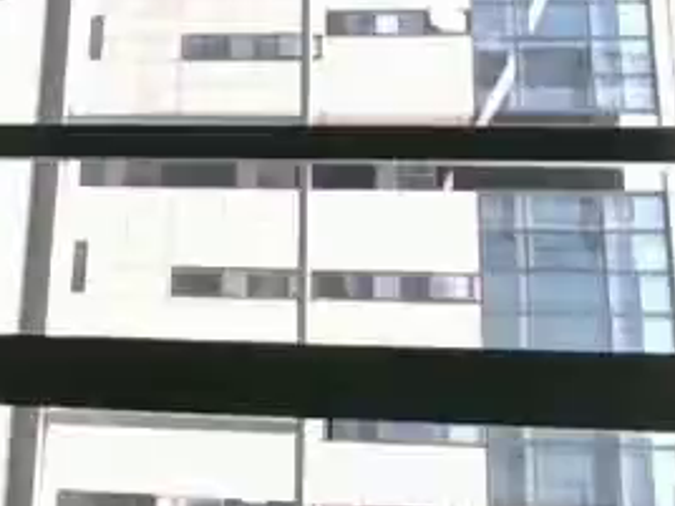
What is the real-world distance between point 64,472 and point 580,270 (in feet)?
4.357

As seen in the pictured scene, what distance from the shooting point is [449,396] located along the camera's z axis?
260.3 cm

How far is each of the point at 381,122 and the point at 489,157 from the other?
0.279 metres

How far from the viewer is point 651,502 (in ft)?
8.335

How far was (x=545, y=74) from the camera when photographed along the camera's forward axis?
278.4 centimetres

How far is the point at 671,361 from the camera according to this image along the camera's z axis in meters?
2.602

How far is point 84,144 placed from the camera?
9.014ft

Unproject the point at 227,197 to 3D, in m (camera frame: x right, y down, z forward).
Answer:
(-0.288, -0.143, 2.755)

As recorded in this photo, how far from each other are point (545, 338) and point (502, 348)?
10.1 cm

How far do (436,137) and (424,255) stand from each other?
0.997 feet

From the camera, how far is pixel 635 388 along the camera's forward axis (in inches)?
101.89

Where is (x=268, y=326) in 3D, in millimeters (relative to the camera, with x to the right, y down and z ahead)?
(-180, 177, 2669)

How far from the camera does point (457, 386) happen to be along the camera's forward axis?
2607 mm

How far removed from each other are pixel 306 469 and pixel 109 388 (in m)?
0.509

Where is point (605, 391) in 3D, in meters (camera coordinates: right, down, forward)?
(0.588, 0.309, 2.590)

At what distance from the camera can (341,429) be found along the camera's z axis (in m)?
2.606

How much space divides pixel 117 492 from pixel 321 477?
0.489 metres

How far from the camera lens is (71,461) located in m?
2.593
